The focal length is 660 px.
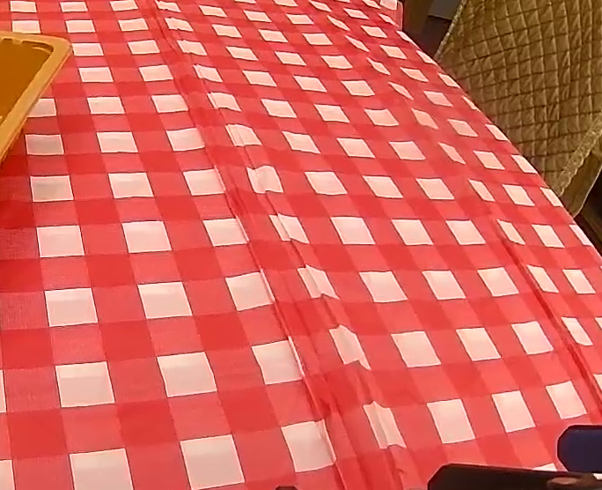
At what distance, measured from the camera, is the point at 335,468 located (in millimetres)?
330

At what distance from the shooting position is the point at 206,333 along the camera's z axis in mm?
372

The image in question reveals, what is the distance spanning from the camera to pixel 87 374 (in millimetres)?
326

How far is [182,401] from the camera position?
0.332 m

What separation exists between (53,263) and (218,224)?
0.119 metres

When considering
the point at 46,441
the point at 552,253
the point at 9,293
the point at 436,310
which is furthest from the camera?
the point at 552,253

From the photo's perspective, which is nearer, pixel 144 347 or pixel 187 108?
pixel 144 347

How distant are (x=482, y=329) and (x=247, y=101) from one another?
285 millimetres

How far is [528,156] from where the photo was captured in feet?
3.753

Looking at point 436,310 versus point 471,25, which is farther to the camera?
point 471,25

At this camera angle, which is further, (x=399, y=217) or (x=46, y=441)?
(x=399, y=217)

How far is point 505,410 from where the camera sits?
405 millimetres

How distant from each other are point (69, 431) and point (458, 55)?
3.748 ft

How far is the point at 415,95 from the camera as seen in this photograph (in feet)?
2.345

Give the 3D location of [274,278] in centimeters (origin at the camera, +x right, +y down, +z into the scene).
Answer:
(-1.7, 2.1, 41.9)

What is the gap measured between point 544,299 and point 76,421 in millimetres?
368

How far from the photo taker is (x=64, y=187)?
1.414ft

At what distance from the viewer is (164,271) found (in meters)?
0.398

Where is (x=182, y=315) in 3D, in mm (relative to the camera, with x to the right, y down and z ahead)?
(-69, 41, 377)

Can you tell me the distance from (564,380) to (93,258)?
0.339m

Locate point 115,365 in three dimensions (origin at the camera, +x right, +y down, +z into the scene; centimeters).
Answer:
(-9.8, 6.4, 33.6)

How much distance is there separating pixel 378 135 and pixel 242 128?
14.3 centimetres

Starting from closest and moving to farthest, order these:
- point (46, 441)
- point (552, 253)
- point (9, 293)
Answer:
point (46, 441), point (9, 293), point (552, 253)
